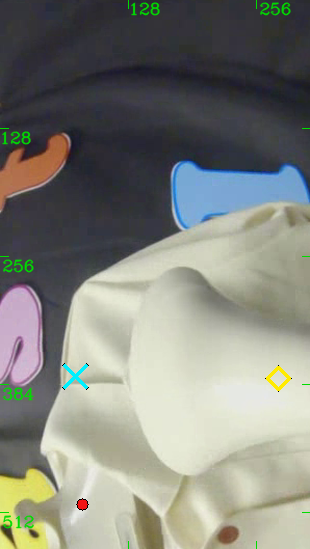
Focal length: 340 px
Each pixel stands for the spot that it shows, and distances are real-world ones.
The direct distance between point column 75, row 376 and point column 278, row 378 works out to 18 centimetres.
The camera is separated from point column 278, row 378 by 9 centimetres.
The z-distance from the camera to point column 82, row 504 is 21 centimetres.
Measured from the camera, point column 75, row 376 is 24 centimetres away.
